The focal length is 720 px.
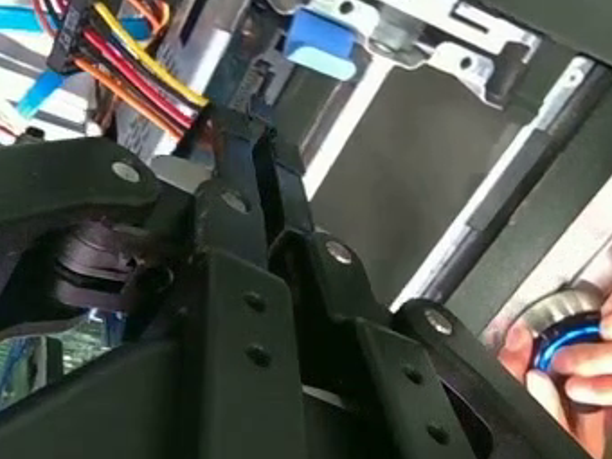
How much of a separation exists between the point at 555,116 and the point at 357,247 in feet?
0.345

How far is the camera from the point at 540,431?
10.8cm

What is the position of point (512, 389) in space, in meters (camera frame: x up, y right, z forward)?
(-0.024, 0.031, 0.114)

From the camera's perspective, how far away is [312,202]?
1.052ft

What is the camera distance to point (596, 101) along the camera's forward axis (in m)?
0.185

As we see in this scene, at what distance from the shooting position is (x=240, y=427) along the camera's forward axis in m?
0.071

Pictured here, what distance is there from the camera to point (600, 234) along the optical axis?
479 mm

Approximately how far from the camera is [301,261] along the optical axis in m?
0.126

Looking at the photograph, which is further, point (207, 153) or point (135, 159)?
point (207, 153)

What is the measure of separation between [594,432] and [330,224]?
317 millimetres

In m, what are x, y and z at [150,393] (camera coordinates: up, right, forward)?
(-0.018, -0.017, 0.078)

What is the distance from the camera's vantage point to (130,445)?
0.232 feet

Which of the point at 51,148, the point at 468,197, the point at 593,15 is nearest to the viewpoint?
the point at 51,148

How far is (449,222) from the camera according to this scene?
0.673 ft

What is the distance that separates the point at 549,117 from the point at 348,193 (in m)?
0.116

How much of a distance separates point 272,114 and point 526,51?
0.062 meters

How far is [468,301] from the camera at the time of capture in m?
0.211

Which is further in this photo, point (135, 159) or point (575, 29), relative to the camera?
point (575, 29)

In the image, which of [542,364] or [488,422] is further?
[542,364]

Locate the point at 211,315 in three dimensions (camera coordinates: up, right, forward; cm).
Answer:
(-1.0, -1.1, 8.3)

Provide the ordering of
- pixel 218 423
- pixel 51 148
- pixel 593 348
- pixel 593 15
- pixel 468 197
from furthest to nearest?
pixel 593 348 > pixel 468 197 > pixel 593 15 > pixel 51 148 > pixel 218 423

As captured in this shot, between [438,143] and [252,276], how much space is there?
16.3 cm

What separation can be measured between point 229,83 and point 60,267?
3.47 inches
